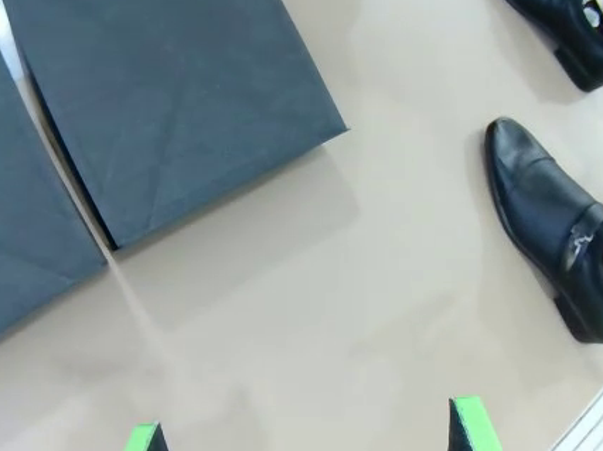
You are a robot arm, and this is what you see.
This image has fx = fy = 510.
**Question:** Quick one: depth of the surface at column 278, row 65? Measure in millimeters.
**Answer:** Depth: 413 millimeters.

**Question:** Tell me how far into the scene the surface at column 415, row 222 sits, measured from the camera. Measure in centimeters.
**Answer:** Around 49.8 centimeters.

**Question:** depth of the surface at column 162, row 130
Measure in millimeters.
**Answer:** Roughly 374 millimeters from the viewpoint.

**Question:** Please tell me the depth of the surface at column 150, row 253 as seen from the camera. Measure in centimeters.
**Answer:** Roughly 42.2 centimeters.

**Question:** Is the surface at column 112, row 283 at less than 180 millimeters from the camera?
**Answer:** No

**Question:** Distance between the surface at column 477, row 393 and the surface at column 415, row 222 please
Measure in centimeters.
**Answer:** Close to 18.0 centimeters.

